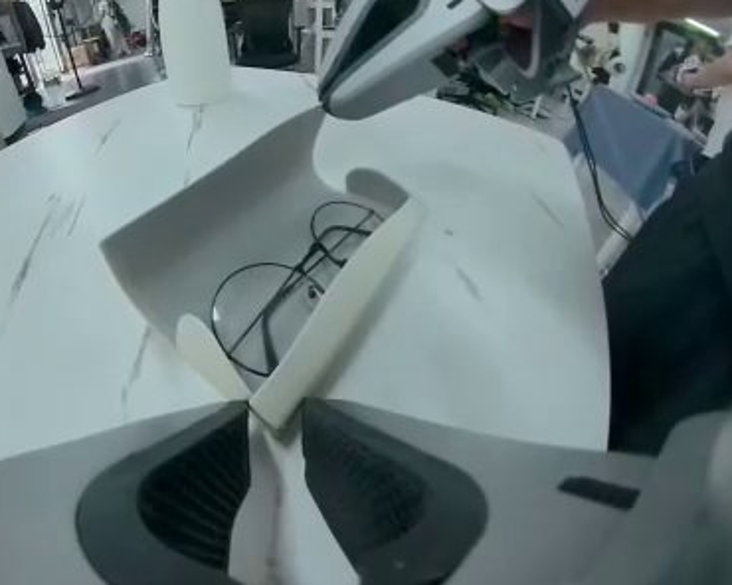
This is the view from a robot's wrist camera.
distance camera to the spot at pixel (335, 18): 2195 mm.
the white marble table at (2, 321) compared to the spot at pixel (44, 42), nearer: The white marble table at (2, 321).
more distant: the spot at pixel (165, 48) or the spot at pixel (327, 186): The spot at pixel (165, 48).
